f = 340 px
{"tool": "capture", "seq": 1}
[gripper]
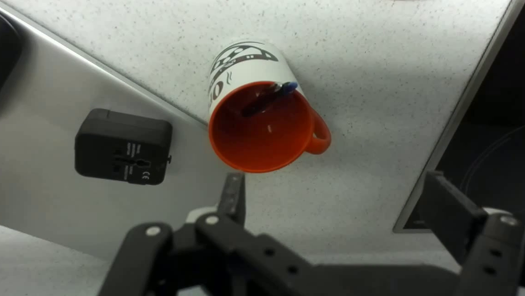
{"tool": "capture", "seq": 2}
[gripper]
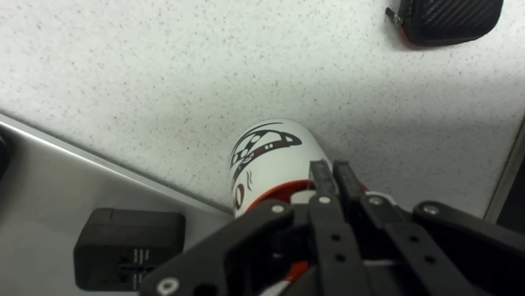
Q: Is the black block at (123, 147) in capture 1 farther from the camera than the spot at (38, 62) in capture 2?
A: yep
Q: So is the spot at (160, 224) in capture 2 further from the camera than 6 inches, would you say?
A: yep
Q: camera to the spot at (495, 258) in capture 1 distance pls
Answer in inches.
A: 3.5 inches
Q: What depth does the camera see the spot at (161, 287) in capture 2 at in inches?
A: 3.4 inches
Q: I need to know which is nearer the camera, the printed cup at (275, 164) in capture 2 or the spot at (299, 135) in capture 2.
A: the printed cup at (275, 164) in capture 2
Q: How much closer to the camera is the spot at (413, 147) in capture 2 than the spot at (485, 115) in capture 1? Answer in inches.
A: 3.2 inches
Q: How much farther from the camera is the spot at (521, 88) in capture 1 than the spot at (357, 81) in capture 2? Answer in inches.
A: 4.2 inches
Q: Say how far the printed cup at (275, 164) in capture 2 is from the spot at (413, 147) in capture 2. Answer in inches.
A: 7.0 inches
